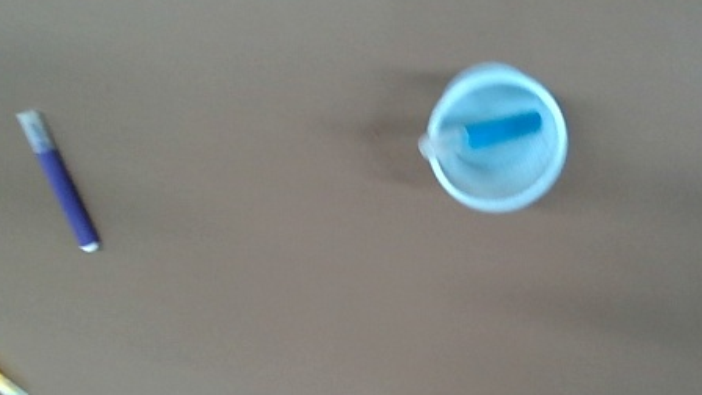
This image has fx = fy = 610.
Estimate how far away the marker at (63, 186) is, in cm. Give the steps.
True size: about 13.3 cm
Edge pixels: (27, 112), (94, 250)
Size in the image = sqrt((94 - 27)^2 + (250 - 112)^2) = 153 px
Distance = focal length * true size / size in the image = 610 * 13.3 / 153 = 53.0 cm
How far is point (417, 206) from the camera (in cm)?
52.6
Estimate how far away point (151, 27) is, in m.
0.49
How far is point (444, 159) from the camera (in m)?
0.43
